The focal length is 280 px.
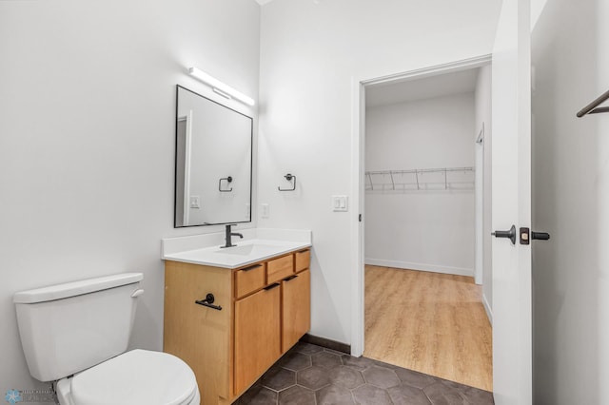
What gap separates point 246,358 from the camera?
1.49 metres

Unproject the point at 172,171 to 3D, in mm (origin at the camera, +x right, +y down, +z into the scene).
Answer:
(-796, -187, 1712)

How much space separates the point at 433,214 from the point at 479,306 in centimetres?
165

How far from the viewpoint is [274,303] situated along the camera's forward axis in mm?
1730

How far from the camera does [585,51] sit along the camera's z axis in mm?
935

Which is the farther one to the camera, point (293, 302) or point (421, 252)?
point (421, 252)

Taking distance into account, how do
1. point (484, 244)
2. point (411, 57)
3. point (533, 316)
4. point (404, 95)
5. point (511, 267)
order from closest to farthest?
point (511, 267) < point (533, 316) < point (411, 57) < point (484, 244) < point (404, 95)

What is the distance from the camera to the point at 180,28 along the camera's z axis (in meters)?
1.76

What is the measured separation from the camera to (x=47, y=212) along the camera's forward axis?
1.18 m

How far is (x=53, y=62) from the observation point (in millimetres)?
1202

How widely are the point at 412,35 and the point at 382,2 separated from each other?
357 mm

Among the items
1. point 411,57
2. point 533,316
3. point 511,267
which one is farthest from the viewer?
point 411,57

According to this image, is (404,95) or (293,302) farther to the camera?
(404,95)

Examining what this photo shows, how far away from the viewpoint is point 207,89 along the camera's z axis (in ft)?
6.37

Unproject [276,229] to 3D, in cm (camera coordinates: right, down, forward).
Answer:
(-23, 22, 233)

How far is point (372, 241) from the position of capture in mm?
4762

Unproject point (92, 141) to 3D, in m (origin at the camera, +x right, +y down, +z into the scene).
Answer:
(-0.99, -0.29, 1.33)

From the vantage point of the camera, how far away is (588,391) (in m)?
0.90

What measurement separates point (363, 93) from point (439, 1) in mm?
700

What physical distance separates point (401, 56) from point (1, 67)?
6.70 feet

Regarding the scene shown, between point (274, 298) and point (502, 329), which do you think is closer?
point (502, 329)

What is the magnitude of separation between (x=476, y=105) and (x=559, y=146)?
10.1 ft

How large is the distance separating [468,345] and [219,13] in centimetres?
308
